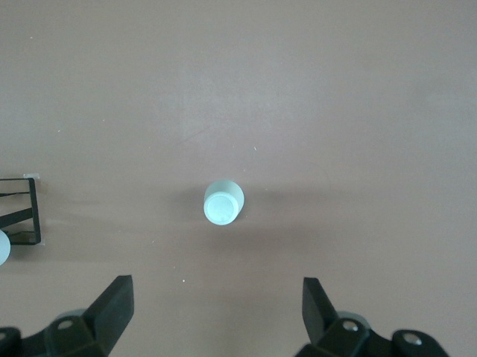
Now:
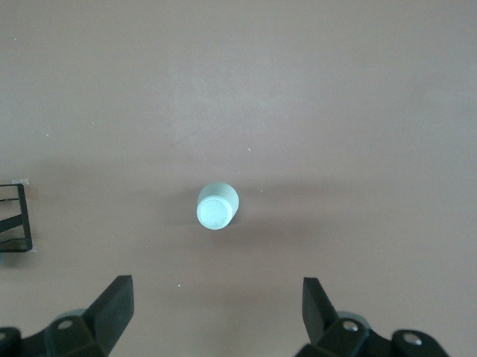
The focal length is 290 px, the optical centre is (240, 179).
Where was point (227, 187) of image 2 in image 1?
[233, 185]
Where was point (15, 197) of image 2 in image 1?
[26, 191]
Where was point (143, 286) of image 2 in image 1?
[148, 281]
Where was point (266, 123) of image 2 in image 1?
[272, 123]
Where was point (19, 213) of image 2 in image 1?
[29, 206]
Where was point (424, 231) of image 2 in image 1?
[424, 231]
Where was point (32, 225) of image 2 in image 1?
[41, 219]
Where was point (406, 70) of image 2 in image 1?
[408, 74]
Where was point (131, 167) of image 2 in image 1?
[140, 164]
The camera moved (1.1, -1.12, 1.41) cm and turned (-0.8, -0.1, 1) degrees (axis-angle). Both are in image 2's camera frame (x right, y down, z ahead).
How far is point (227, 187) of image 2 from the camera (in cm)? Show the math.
Same point in image 1: (233, 185)
Lens distortion: small
Without the rotation = (233, 185) rotated by (0.8, 0.1, -1) degrees = (234, 181)
Disparity in x = 234 - 227 = 7 px, too small to triangulate
Estimated depth ≈ 51.6 cm
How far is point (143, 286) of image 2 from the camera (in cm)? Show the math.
Same point in image 1: (148, 281)
Lens distortion: small
Without the rotation = (148, 281) rotated by (0.8, 0.1, -1) degrees = (151, 278)
Disparity in x = 151 - 143 = 8 px, too small to triangulate
Estimated depth ≈ 56.3 cm
